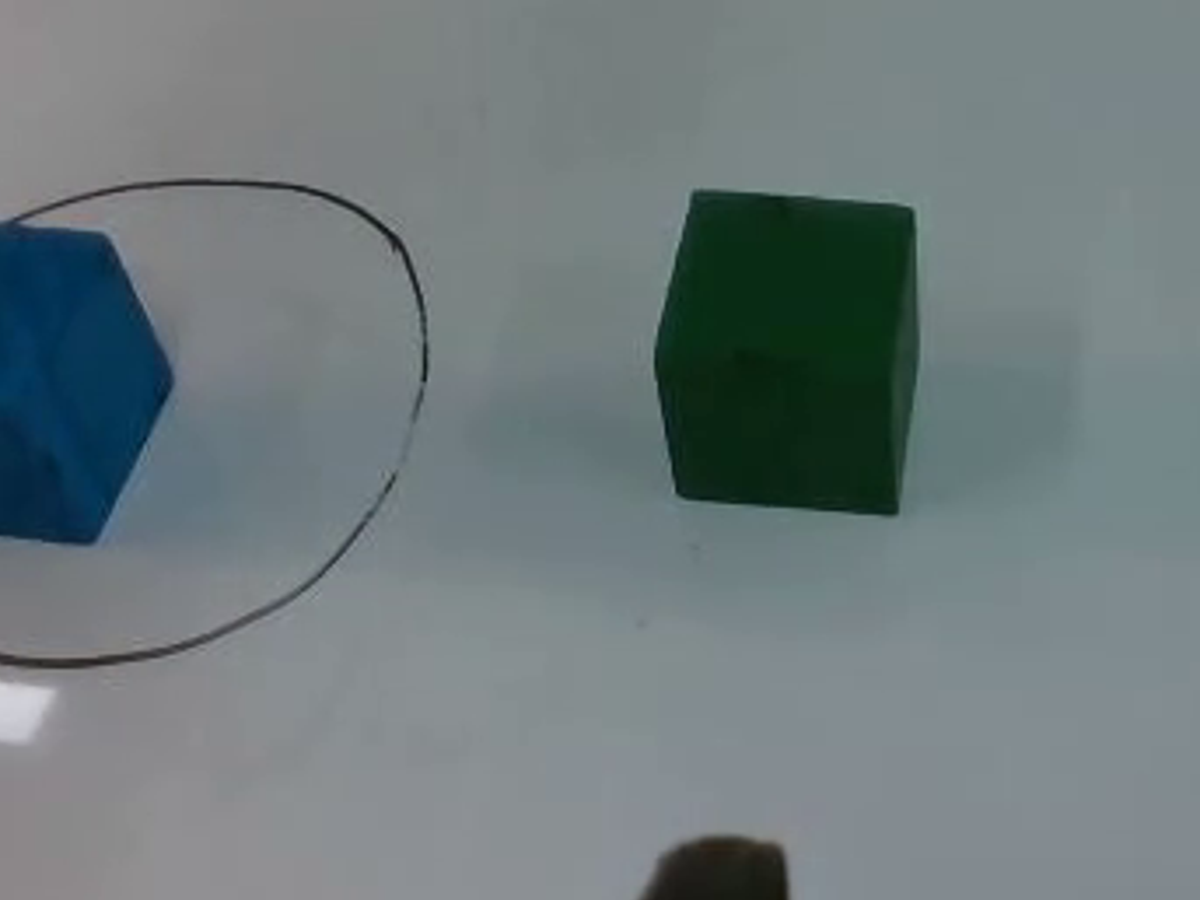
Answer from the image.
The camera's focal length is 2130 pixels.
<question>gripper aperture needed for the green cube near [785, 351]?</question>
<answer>5.4 cm.</answer>
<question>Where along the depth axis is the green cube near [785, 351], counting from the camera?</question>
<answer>43.2 cm.</answer>
